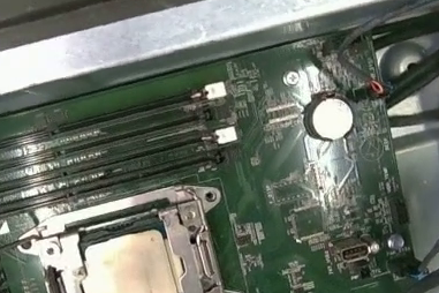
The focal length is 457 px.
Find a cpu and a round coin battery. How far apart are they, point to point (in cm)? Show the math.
Cpu: pixel (129, 276), depth ≈ 22.5 cm
Round coin battery: pixel (329, 118), depth ≈ 22.4 cm
Difference across the image ≈ 12.5 cm
Depth difference = 22.5 − 22.4 = 0.1 cm
Distance = √(difference across the image² + depth difference²) = √(12.5² + 0.1²) = 12.5 cm
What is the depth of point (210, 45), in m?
0.076
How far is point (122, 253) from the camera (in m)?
0.223
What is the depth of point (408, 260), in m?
0.235
